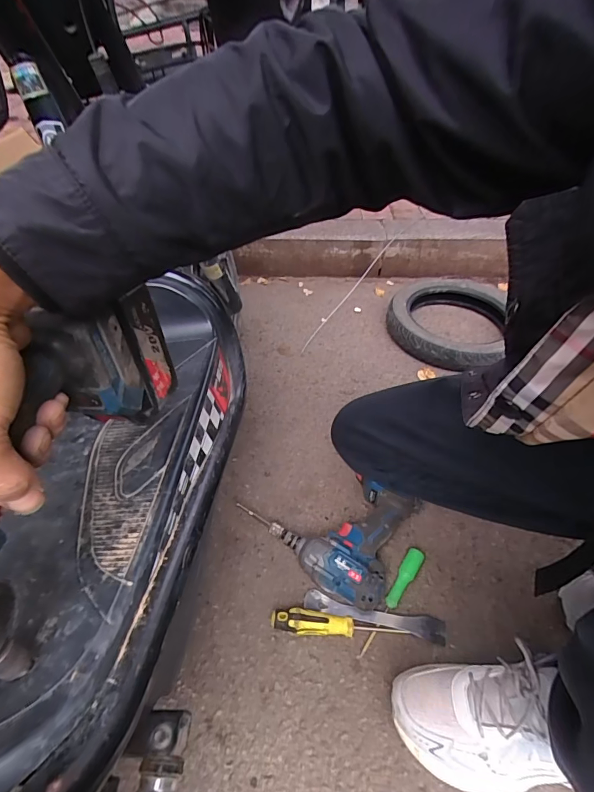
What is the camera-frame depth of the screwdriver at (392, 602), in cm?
58.1
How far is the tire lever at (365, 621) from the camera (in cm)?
57.5
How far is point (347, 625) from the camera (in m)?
0.54
